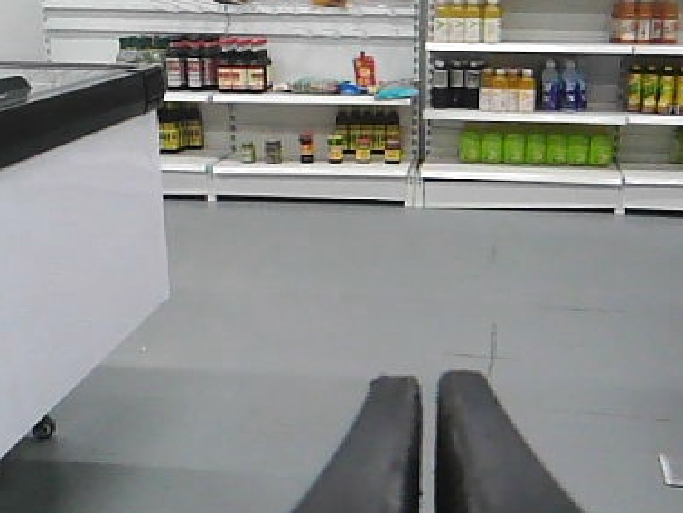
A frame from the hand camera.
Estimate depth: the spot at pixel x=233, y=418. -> About 2.14 m.
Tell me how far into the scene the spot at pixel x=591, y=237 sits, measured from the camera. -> About 3.43 m.
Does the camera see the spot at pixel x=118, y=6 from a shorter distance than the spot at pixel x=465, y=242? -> No.
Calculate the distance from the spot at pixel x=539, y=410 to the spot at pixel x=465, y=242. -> About 1.34 m.
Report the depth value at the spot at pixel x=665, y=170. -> About 3.81 m.
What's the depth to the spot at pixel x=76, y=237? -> About 1.57 m.
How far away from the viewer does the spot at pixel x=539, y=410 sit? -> About 2.13 m.
